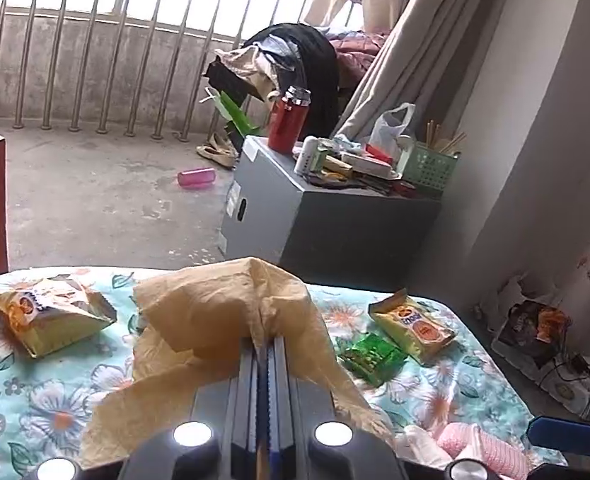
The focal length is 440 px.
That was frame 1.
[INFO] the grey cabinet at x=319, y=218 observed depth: 111cm.
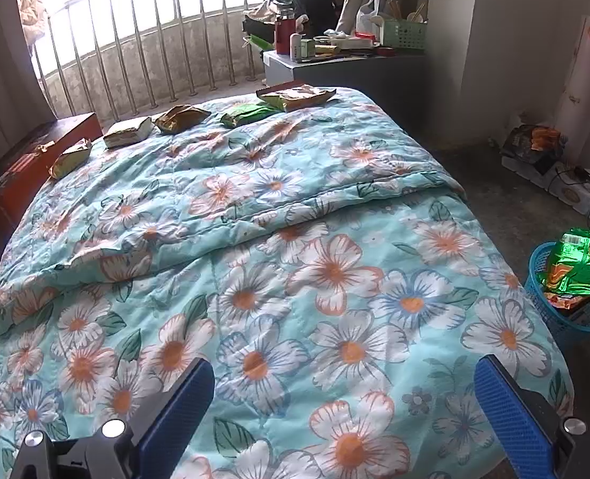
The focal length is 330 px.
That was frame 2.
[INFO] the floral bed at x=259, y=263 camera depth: 25cm.
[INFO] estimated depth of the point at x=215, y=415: 17cm.
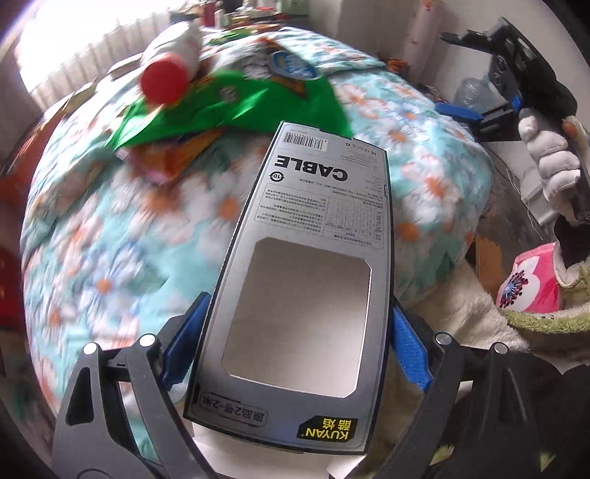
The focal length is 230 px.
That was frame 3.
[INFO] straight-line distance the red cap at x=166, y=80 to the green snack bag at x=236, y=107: 6cm.
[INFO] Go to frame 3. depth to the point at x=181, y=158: 15cm.
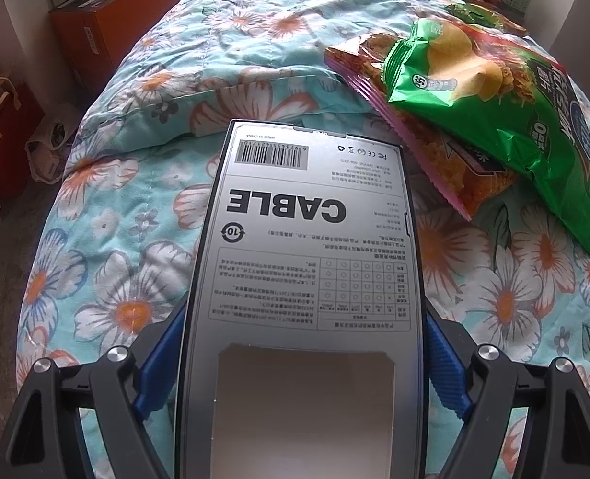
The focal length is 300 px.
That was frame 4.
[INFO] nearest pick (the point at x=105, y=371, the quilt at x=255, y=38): The point at x=105, y=371.
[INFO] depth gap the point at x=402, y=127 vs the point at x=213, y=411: 6cm.
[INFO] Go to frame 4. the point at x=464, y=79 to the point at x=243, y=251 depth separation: 3cm.
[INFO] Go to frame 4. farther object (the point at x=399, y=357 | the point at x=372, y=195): The point at x=372, y=195.
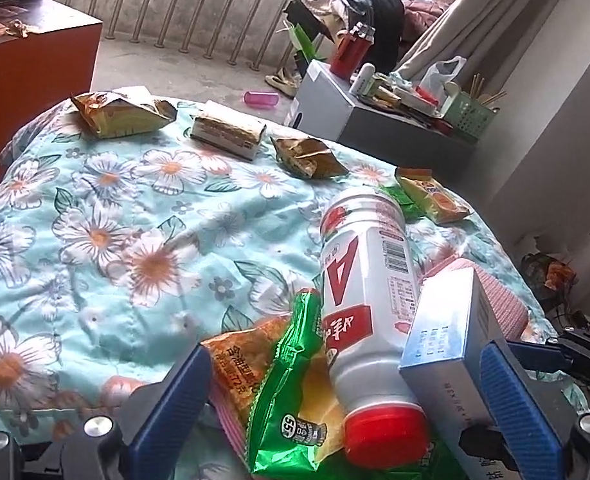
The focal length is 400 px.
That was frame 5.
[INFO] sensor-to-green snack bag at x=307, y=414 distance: 20cm.
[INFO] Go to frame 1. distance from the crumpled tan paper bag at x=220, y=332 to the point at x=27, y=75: 211cm.
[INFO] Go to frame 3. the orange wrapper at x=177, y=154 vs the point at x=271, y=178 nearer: The point at x=271, y=178.
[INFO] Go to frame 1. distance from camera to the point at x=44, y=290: 34cm.
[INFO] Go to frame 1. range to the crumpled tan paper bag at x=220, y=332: 13cm.
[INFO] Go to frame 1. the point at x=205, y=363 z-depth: 13cm.
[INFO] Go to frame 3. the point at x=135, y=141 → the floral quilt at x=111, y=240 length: 8cm.
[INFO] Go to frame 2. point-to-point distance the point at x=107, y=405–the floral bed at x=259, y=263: 16cm.
